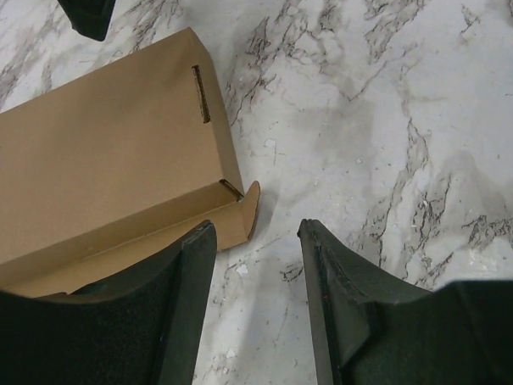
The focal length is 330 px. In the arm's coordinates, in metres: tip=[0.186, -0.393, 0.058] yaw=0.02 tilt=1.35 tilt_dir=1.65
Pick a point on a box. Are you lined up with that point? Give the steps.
Box: at (117, 160)
Going straight down, the gripper lands at: (282, 252)
Offset right in the picture ≈ -0.095 m
Offset up in the picture ≈ 0.056 m
Picture right, in the arm's axes = (cos(yaw), sin(yaw)) = (cos(0.02), sin(0.02)) = (1.000, 0.020)
Picture up, in the arm's axes = (-sin(yaw), cos(yaw)) = (-0.020, 1.000)
Move = offset right × picture right + offset up × picture up = -0.095 × (1.000, 0.020) + 0.056 × (-0.020, 1.000) = (-0.096, 0.054) m
Goal = tip + move = (0.186, -0.393) + (-0.096, 0.054) = (0.090, -0.339) m
Length of the move = √((-0.096)² + 0.054²) = 0.110 m
Lined up (within 0.02 m)? 0.110 ≥ 0.02, so no
